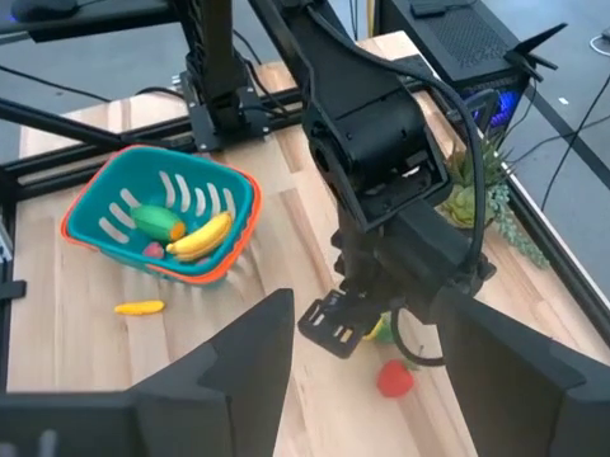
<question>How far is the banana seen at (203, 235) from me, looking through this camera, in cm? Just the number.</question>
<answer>57.2</answer>
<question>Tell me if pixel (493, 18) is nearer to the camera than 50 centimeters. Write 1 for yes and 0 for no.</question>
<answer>0</answer>
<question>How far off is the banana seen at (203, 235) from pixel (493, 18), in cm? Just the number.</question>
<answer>107.8</answer>
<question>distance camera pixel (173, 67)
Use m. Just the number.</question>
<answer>2.166</answer>
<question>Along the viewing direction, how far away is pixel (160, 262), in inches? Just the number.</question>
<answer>19.0</answer>
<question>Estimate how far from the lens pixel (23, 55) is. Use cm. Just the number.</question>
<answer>230.9</answer>
